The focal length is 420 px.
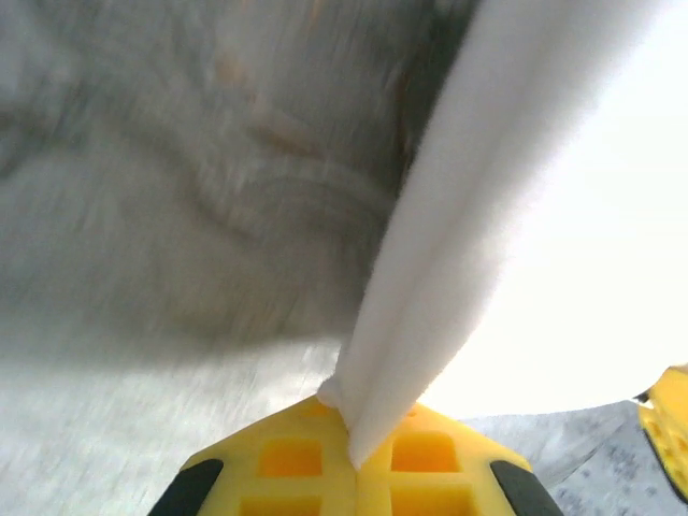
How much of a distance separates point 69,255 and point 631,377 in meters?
0.214

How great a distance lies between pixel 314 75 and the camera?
61 millimetres

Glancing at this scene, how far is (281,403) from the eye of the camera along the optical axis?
113 mm

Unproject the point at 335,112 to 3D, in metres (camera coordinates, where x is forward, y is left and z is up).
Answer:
(0.067, 0.002, 0.023)

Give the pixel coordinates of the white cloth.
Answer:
[484,214]

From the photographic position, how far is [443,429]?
72 mm

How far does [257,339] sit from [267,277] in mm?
17

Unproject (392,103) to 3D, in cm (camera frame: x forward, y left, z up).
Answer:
(7.1, -0.7, 2.6)

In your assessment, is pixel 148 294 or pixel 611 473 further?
pixel 611 473

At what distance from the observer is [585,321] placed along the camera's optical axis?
0.446 feet

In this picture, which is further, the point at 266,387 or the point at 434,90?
the point at 266,387

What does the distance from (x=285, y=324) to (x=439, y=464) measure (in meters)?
0.042

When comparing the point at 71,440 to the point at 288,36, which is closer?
the point at 288,36

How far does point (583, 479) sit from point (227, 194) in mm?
796

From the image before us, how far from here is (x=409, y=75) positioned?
6.9cm

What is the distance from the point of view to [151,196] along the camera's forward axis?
61 millimetres

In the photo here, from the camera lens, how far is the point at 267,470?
63 mm

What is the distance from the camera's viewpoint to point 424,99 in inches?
2.90
